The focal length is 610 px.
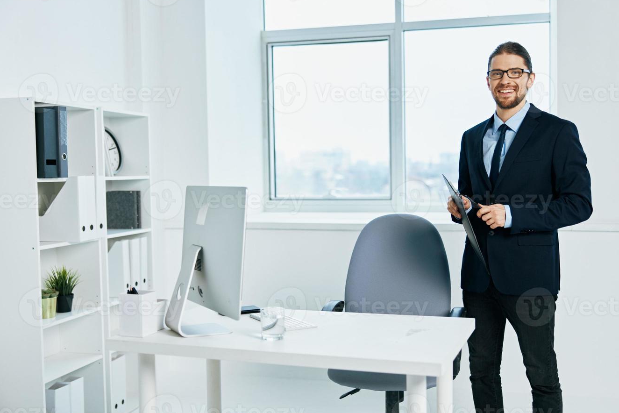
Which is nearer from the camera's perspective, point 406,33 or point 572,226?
point 572,226

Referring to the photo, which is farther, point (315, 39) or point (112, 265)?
point (315, 39)

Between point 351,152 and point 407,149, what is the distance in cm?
39

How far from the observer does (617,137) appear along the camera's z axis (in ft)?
10.6

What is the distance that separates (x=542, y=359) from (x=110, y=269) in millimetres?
2195

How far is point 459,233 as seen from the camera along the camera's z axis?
3446 mm

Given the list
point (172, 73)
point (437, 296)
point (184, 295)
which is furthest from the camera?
point (172, 73)

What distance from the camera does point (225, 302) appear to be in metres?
1.96

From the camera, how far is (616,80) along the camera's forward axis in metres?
3.22

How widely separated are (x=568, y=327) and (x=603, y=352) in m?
0.22

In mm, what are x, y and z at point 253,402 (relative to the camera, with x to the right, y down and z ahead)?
(-313, 1105, 3412)

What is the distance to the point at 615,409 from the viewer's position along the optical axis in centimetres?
316

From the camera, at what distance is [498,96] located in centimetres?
247

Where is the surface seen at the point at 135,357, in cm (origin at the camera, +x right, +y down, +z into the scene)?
(-105, 91, 367)

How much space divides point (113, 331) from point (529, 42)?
3048mm

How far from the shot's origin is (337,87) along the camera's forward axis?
4212 mm

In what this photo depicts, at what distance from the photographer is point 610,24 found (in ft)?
10.6

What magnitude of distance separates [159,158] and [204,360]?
1.32 meters

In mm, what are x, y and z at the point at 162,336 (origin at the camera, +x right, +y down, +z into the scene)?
(-493, 436, 2035)

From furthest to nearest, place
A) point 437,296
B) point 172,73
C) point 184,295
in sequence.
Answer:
point 172,73
point 437,296
point 184,295

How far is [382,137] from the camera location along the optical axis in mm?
4125

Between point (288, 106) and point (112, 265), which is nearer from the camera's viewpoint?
point (112, 265)

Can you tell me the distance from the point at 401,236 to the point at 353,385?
2.37 feet
